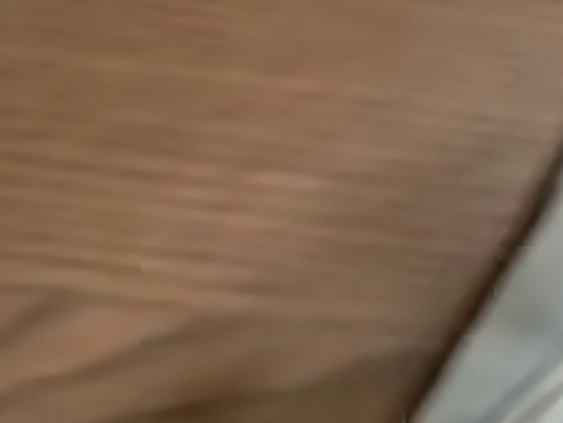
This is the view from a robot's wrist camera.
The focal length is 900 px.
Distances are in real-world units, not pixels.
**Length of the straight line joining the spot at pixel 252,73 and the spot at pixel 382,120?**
Roughly 3.2 centimeters.

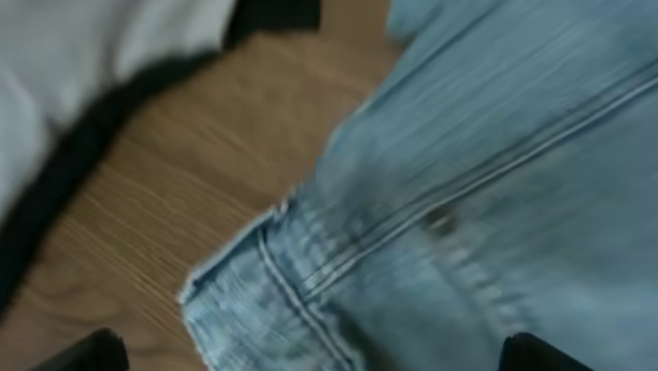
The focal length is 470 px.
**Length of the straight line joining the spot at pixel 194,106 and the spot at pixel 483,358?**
Roughly 17.6 centimeters.

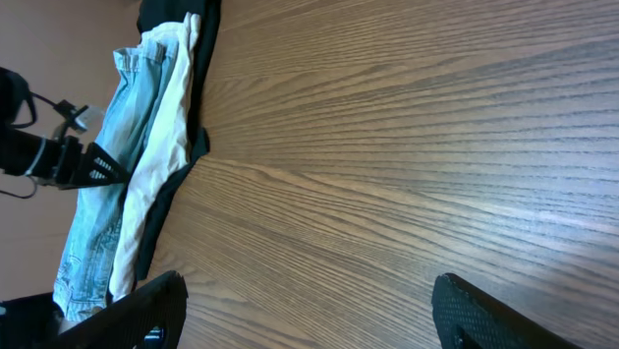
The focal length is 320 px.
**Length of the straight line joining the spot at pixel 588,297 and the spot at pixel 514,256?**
Roughly 4.3 centimeters.

